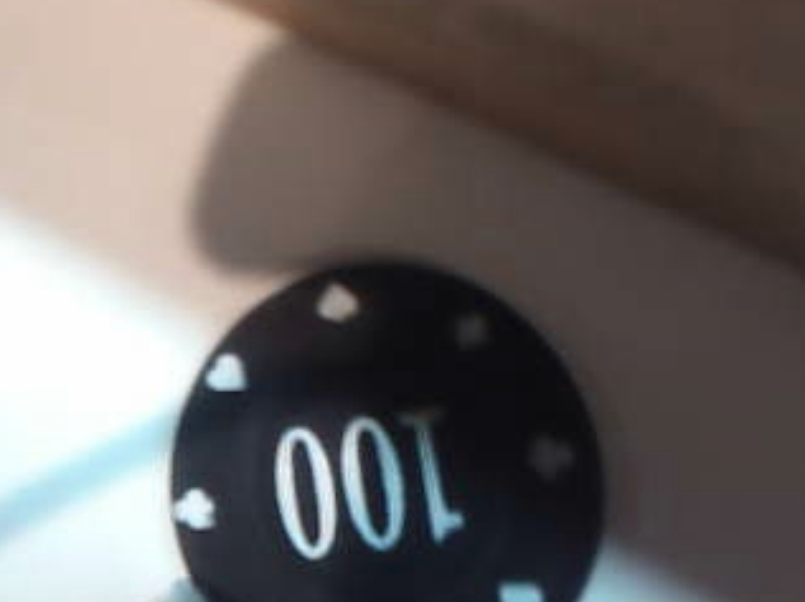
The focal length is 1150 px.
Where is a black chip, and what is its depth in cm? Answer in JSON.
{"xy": [387, 483], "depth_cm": 10.3}
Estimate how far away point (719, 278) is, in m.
0.098
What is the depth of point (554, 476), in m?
0.099
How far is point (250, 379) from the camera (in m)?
0.108
